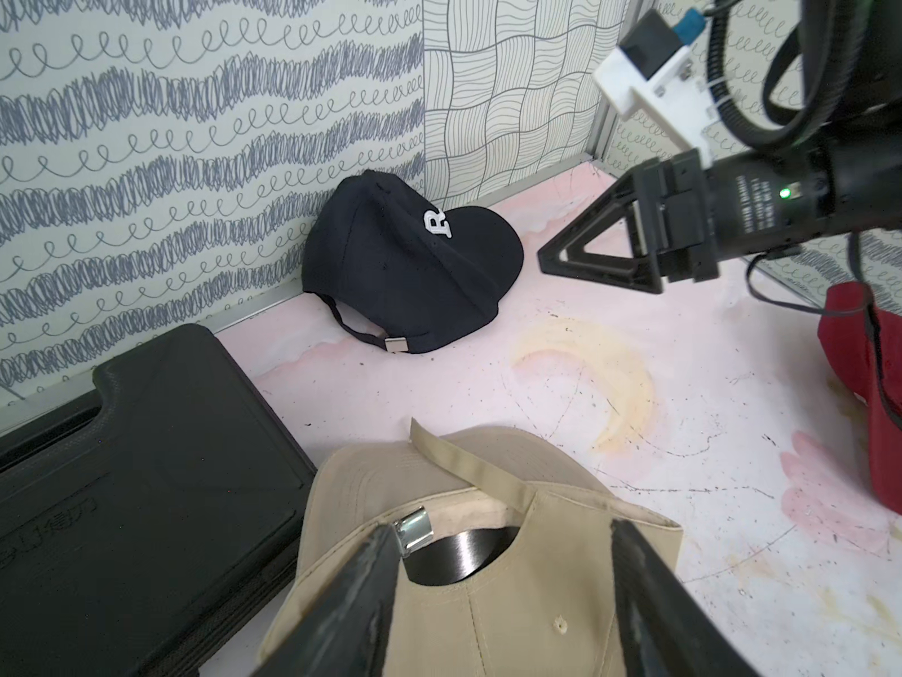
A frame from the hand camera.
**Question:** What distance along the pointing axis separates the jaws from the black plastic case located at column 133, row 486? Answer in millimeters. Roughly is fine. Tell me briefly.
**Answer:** Something like 96 mm.

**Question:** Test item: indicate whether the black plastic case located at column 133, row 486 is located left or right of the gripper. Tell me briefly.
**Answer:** Left!

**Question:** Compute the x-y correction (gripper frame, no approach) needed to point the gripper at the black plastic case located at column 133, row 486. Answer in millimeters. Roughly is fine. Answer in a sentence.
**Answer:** It's 216 mm left and 89 mm down in the gripper's frame.

